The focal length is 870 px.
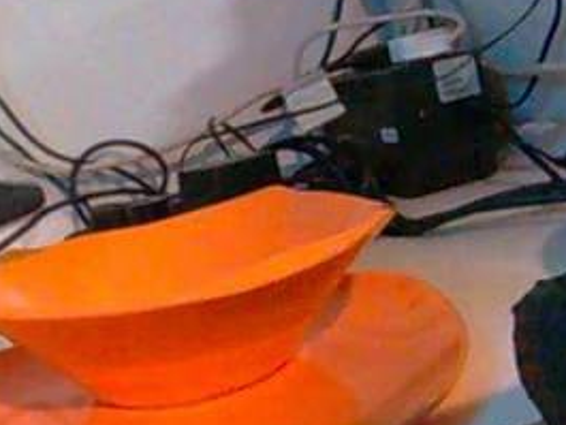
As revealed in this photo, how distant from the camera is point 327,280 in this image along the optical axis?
312 millimetres

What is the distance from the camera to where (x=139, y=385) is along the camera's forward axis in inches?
12.26

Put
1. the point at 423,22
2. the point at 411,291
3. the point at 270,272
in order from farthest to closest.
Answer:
the point at 423,22, the point at 411,291, the point at 270,272

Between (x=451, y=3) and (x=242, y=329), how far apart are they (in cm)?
57.6

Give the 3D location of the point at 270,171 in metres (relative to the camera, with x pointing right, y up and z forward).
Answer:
(-0.010, 0.029, 0.622)

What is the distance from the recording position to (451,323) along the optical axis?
1.118ft

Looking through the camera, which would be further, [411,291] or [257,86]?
[257,86]

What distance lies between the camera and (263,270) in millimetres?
284

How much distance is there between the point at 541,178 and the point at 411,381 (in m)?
0.39

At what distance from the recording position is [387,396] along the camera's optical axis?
0.30 metres

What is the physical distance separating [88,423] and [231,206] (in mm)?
151

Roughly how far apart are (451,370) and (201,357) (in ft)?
0.28

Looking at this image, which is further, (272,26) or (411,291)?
(272,26)

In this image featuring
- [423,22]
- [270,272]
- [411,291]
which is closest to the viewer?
[270,272]

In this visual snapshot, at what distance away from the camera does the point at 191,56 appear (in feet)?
2.81

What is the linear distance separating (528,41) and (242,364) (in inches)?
18.67

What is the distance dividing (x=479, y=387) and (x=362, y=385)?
41 mm

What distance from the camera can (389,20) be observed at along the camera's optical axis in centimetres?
80.8

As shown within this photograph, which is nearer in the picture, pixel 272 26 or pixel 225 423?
pixel 225 423

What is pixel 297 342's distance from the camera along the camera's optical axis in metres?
0.34

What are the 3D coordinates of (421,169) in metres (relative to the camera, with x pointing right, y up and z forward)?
(0.111, 0.034, 0.705)

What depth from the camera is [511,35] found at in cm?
71.7

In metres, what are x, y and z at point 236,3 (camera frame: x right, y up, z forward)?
(-0.048, 0.211, 0.868)
